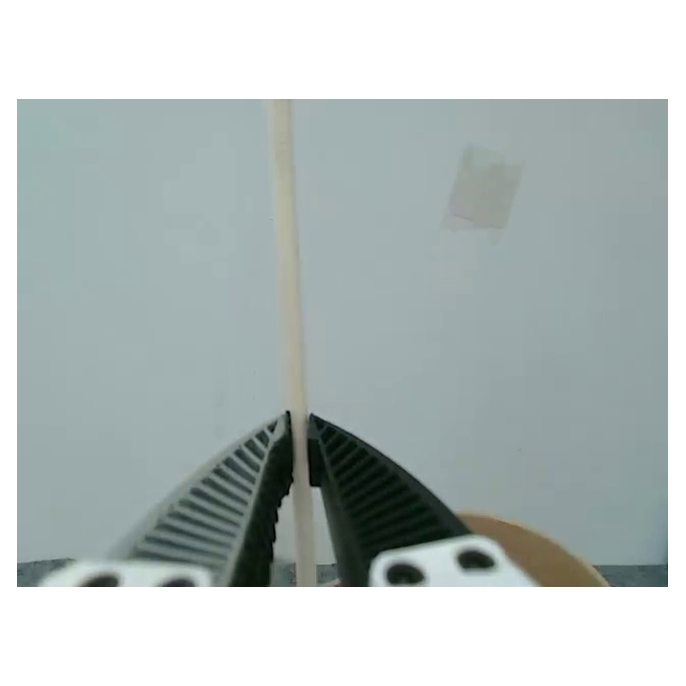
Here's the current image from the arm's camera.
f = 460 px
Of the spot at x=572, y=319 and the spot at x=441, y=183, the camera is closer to the spot at x=441, y=183.
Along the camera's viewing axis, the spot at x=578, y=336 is 40.4 cm out.
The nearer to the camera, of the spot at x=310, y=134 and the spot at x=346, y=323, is the spot at x=310, y=134.
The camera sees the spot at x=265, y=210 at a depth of 32.6 cm.
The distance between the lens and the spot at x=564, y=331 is 40.0 cm.
